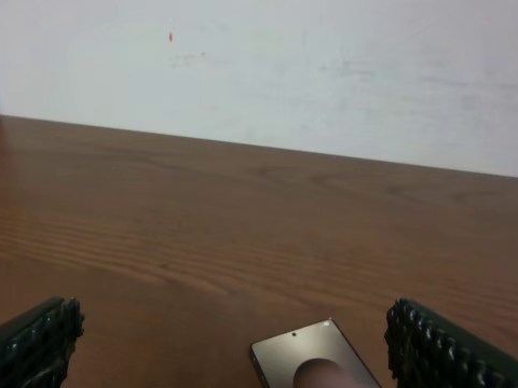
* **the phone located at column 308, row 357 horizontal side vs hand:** right
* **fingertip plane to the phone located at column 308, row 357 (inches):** 4.4
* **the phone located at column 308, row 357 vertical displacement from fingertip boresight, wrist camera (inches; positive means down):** +6.1
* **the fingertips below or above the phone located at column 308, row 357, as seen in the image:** above
